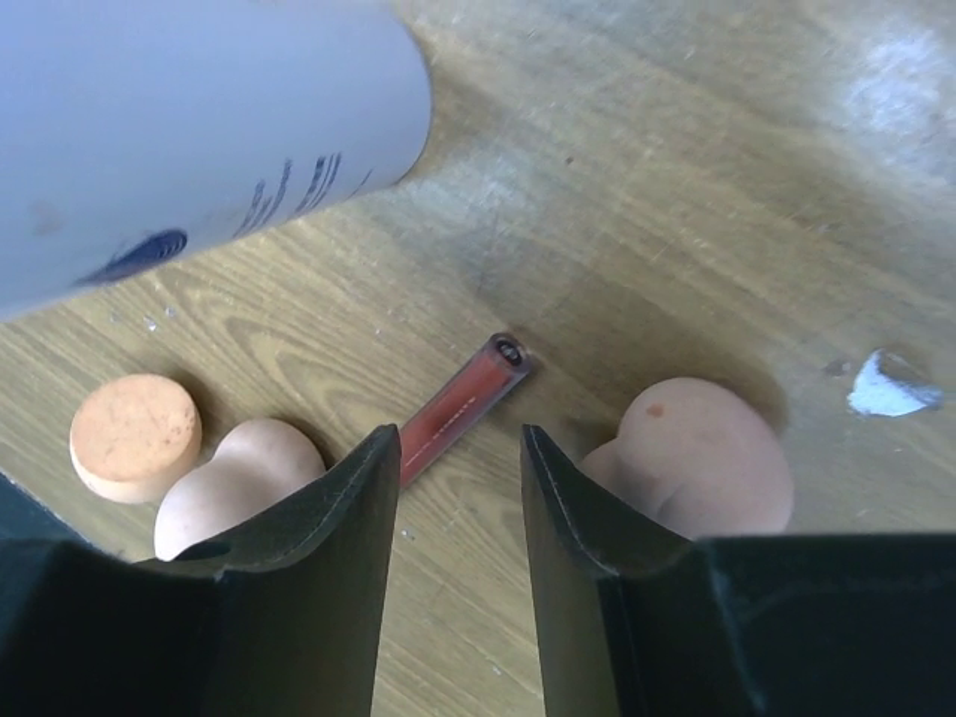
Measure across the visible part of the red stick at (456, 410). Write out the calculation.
Real span: about 1.3 cm
Opposite edges: (437, 391), (471, 425)
Span in the image = sqrt((471 - 437)^2 + (425 - 391)^2) = 48 px
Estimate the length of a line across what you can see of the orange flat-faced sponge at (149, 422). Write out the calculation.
Real span: about 4.3 cm
Opposite edges: (87, 485), (184, 388)
Span in the image = sqrt((184 - 87)^2 + (485 - 388)^2) = 137 px
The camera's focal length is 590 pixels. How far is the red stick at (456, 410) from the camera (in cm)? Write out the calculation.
Depth = focal length * real span / span in the image = 590 * 1.3 / 48 = 16.0 cm
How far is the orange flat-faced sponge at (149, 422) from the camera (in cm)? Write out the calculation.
Depth = focal length * real span / span in the image = 590 * 4.3 / 137 = 18.5 cm
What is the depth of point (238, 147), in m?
0.084
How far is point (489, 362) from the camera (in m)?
0.151
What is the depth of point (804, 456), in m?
0.137
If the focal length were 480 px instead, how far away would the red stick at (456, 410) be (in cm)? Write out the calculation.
Depth = focal length * real span / span in the image = 480 * 1.3 / 48 = 13.0 cm
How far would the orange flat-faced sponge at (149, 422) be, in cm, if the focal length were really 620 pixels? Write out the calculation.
Depth = focal length * real span / span in the image = 620 * 4.3 / 137 = 19.5 cm
